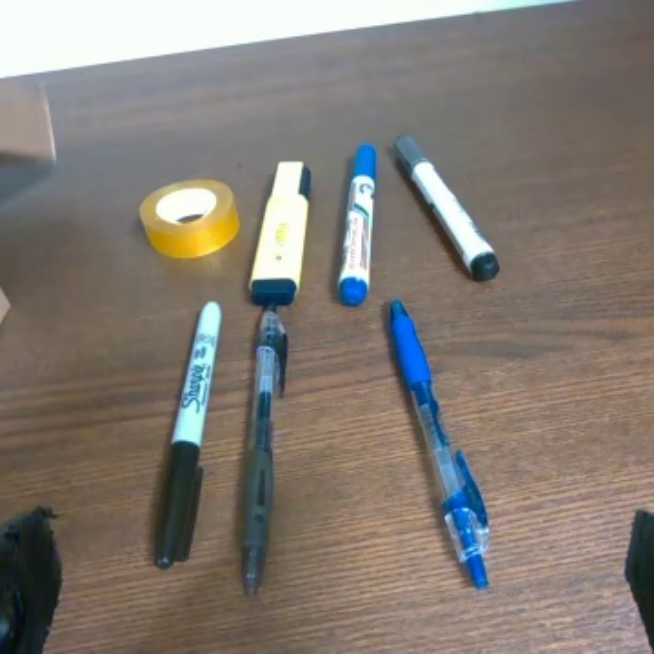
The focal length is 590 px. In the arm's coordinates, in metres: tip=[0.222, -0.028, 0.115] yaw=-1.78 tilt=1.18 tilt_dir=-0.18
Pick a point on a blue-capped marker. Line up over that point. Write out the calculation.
Blue-capped marker: at (465, 511)
Spot straight below the gripper: below the image
Error right in the image ≈ 0.036 m
Error up in the image ≈ 0.061 m
Image right, in the arm's axes = (cos(yaw), sin(yaw)) = (cos(-1.78), sin(-1.78)) = (-0.208, -0.978)
Image up, in the arm's axes = (-sin(yaw), cos(yaw)) = (0.978, -0.208)
Move = error right × image right + error up × image up = 0.036 × (-0.208, -0.978) + 0.061 × (0.978, -0.208) = (0.052, -0.048) m
New position = tip + move = (0.222, -0.028) + (0.052, -0.048) = (0.274, -0.076) m
Length of the move = √(0.052² + (-0.048)²) = 0.071 m
Lined up before moving (within 0.02 m)? 0.071 ≥ 0.02, so no
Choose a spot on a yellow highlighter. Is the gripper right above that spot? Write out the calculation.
Yellow highlighter: at (275, 278)
Spot straight below the gripper: below the image
Error right in the image ≈ -0.048 m
Error up in the image ≈ 0.189 m
Image right, in the arm's axes = (cos(yaw), sin(yaw)) = (cos(-1.78), sin(-1.78)) = (-0.208, -0.978)
Image up, in the arm's axes = (-sin(yaw), cos(yaw)) = (0.978, -0.208)
Move = error right × image right + error up × image up = -0.048 × (-0.208, -0.978) + 0.189 × (0.978, -0.208) = (0.195, 0.008) m
New position = tip + move = (0.222, -0.028) + (0.195, 0.008) = (0.417, -0.020) m
Length of the move = √(0.195² + 0.008²) = 0.195 m
Lined up (within 0.02 m)? 0.195 ≥ 0.02, so no
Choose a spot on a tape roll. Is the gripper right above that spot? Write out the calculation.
Tape roll: at (191, 208)
Spot straight below the gripper: below the image
Error right in the image ≈ -0.106 m
Error up in the image ≈ 0.254 m
Image right, in the arm's axes = (cos(yaw), sin(yaw)) = (cos(-1.78), sin(-1.78)) = (-0.208, -0.978)
Image up, in the arm's axes = (-sin(yaw), cos(yaw)) = (0.978, -0.208)
Move = error right × image right + error up × image up = -0.106 × (-0.208, -0.978) + 0.254 × (0.978, -0.208) = (0.270, 0.051) m
New position = tip + move = (0.222, -0.028) + (0.270, 0.051) = (0.492, 0.023) m
Length of the move = √(0.270² + 0.051²) = 0.275 m
Lined up (within 0.02 m)? 0.275 ≥ 0.02, so no
